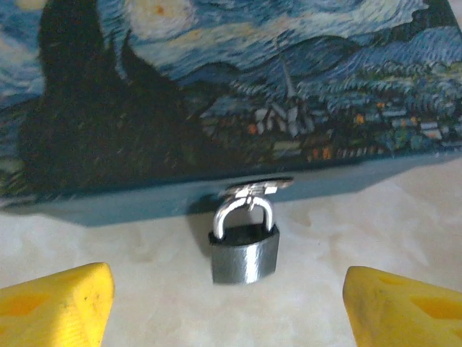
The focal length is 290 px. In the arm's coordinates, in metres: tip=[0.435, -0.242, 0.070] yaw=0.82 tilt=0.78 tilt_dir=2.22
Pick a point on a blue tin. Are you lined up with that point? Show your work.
Blue tin: pixel (216, 94)
Going straight down, the gripper lands at: (214, 276)
Offset right in the image ≈ -0.007 m
Offset up in the image ≈ 0.055 m
Image right, in the arm's axes = (cos(yaw), sin(yaw)) = (cos(0.82), sin(0.82)) = (0.682, 0.731)
Image up, in the arm's axes = (-sin(yaw), cos(yaw)) = (-0.731, 0.682)
Move = offset right × image right + offset up × image up = -0.007 × (0.682, 0.731) + 0.055 × (-0.731, 0.682) = (-0.045, 0.032) m
Target = tip + move = (0.435, -0.242) + (-0.045, 0.032) = (0.390, -0.210) m
Distance to move = √((-0.045)² + 0.032²) = 0.055 m
Lined up (within 0.02 m)? 0.055 ≥ 0.02, so no
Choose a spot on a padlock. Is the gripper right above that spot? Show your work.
Padlock: pixel (245, 254)
Going straight down, the gripper lands at: (214, 276)
Offset right in the image ≈ 0.012 m
Offset up in the image ≈ 0.010 m
Image right, in the arm's axes = (cos(yaw), sin(yaw)) = (cos(0.82), sin(0.82)) = (0.682, 0.731)
Image up, in the arm's axes = (-sin(yaw), cos(yaw)) = (-0.731, 0.682)
Move = offset right × image right + offset up × image up = 0.012 × (0.682, 0.731) + 0.010 × (-0.731, 0.682) = (0.001, 0.016) m
Target = tip + move = (0.435, -0.242) + (0.001, 0.016) = (0.436, -0.226) m
Distance to move = √(0.001² + 0.016²) = 0.016 m
Lined up (within 0.02 m)? 0.016 < 0.02, so yes
